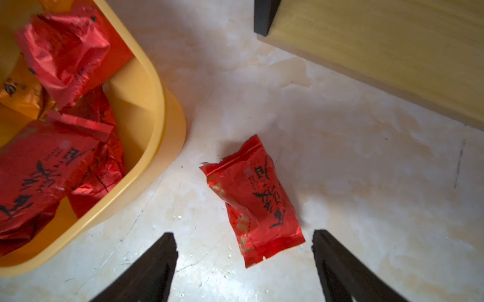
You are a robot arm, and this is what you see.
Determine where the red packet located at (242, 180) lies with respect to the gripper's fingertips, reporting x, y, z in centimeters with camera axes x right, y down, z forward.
[0.0, -2.7, 4.2]
